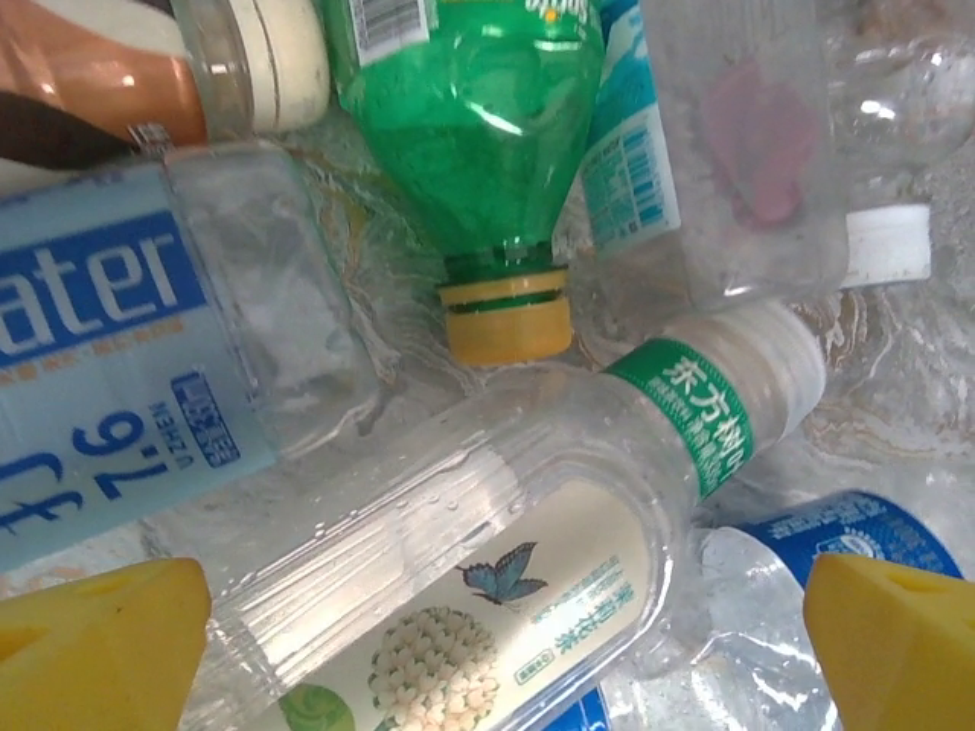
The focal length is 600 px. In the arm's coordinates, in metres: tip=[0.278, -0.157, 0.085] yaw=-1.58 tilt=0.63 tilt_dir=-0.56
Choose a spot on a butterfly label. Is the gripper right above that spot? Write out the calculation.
Butterfly label: at (503, 587)
Spot straight below the gripper: (488, 579)
Gap right in the picture ~ 0.002 m
Gap up in the picture ~ -0.001 m
Picture right, in the arm's axes = (cos(yaw), sin(yaw)) = (cos(-1.58), sin(-1.58)) = (-0.009, -1.000)
Picture up, in the arm's axes = (-sin(yaw), cos(yaw)) = (1.000, -0.009)
Move = gap right * picture right + gap up * picture up = 0.002 * (-0.009, -1.000) + (-0.001) * (1.000, -0.009) = (-0.001, -0.002) m
Target = tip + move = (0.278, -0.157) + (-0.001, -0.002) = (0.277, -0.159) m
Length of the move = sqrt((-0.001)**2 + (-0.002)**2) = 0.002 m
Lined up (within 0.02 m)? 0.002 < 0.02, so yes
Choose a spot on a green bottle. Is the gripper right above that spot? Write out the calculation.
Green bottle: at (488, 137)
Spot straight below the gripper: (488, 579)
Gap right in the picture ~ 0.005 m
Gap up in the picture ~ 0.084 m
Picture right, in the arm's axes = (cos(yaw), sin(yaw)) = (cos(-1.58), sin(-1.58)) = (-0.009, -1.000)
Picture up, in the arm's axes = (-sin(yaw), cos(yaw)) = (1.000, -0.009)
Move = gap right * picture right + gap up * picture up = 0.005 * (-0.009, -1.000) + 0.084 * (1.000, -0.009) = (0.084, -0.006) m
Target = tip + move = (0.278, -0.157) + (0.084, -0.006) = (0.362, -0.163) m
Length of the move = sqrt(0.084**2 + (-0.006)**2) = 0.084 m
Lined up (within 0.02 m)? 0.084 >= 0.02, so no
